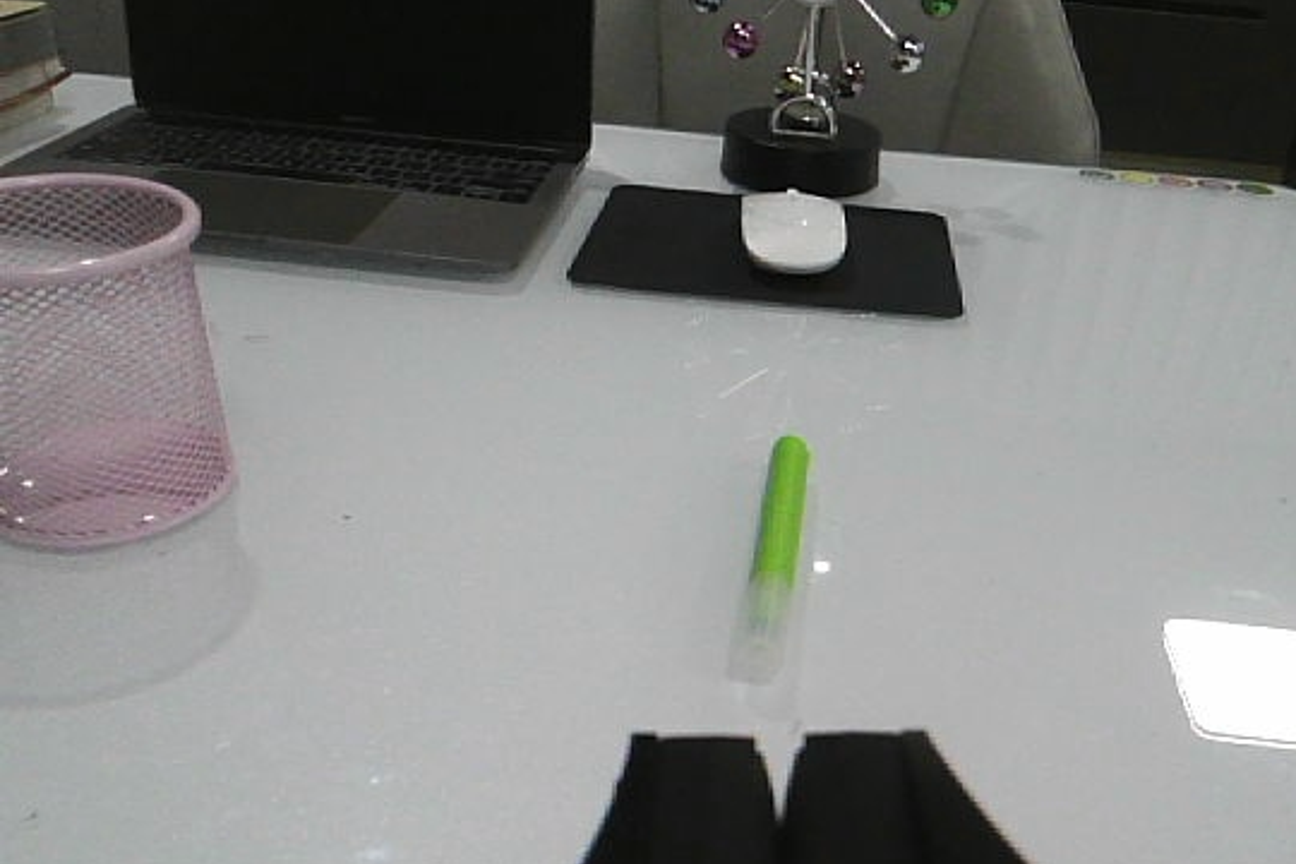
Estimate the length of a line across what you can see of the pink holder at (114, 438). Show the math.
Actual span ≈ 12.7 cm
Edges: (116, 178), (116, 541)
Span in pixels = 541 - 178 = 363 px
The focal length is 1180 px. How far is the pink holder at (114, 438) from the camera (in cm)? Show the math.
Distance from the camera = focal length · actual span / span in pixels = 1180 · 12.7 / 363 = 41.3 cm
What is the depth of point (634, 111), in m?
1.00
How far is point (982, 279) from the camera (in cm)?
66.7
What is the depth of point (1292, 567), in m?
0.44
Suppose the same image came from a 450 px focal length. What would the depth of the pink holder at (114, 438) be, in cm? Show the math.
Distance from the camera = focal length · actual span / span in pixels = 450 · 12.7 / 363 = 15.7 cm
